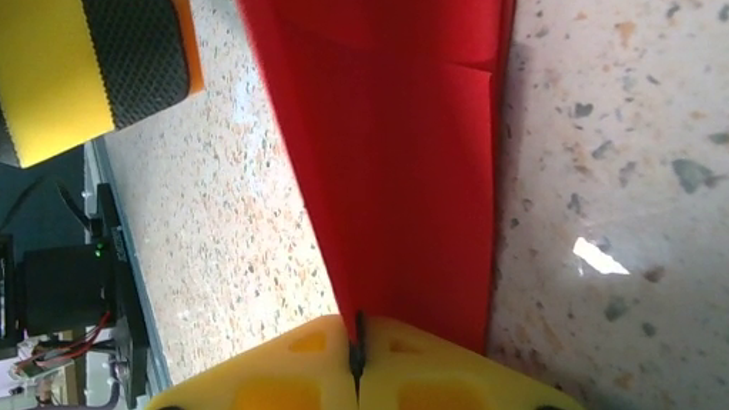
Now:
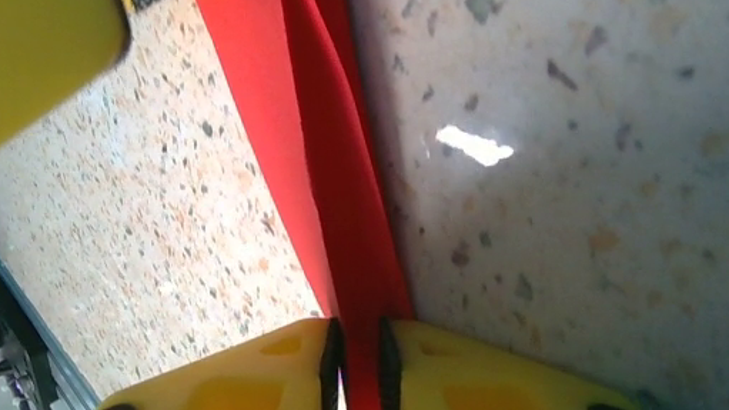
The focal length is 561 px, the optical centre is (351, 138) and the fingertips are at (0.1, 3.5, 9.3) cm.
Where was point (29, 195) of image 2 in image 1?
[174, 202]
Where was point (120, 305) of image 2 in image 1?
[224, 333]
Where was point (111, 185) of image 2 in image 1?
[248, 220]
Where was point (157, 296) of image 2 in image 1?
[259, 337]
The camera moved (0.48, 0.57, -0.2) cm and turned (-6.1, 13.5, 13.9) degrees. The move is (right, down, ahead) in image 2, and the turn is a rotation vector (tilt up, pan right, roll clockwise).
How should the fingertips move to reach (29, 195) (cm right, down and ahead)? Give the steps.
Same point in image 1: (174, 202)
Lens distortion: small, but the shift is too small to rely on once the turn is undone
Depth ≈ 24.7 cm
Right of the camera ≈ -14.4 cm
Down from the camera ≈ 2.5 cm
Offset = (right, down, depth) − fingertips = (-14.4, 2.5, 24.7) − (0.1, 3.5, 9.3) = (-14.5, -1.0, 15.4) cm
Between the fingers? no
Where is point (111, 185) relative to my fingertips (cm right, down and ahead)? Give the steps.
Same point in image 1: (248, 220)
Lens distortion: small
Without the rotation = (248, 220) rotated by (6.1, -13.5, -13.9) degrees = (123, 204)
Shift in y = 204 − 185 = 19 px
Pixels from centre = 204 − 138 = 66 px
Depth = (focal length × move down − pixels from centre × move ahead) ÷ shift = (561 × 0.57 − 66 × (-0.2)) ÷ 19 = (319.77 − (-13.2)) ÷ 19 = 332.97 ÷ 19 = 17.5 cm
Right of the camera = (x − centre x) × depth ÷ focal length = (111 − 351) × 17.5 ÷ 561 = -7.5 cm
Down from the camera = (y − centre y) × depth ÷ focal length = (185 − 138) × 17.5 ÷ 561 = 1.5 cm
Offset = (right, down, depth) − fingertips = (-7.5, 1.5, 17.5) − (0.1, 3.5, 9.3) = (-7.6, -2.0, 8.2) cm
Between the fingers? no
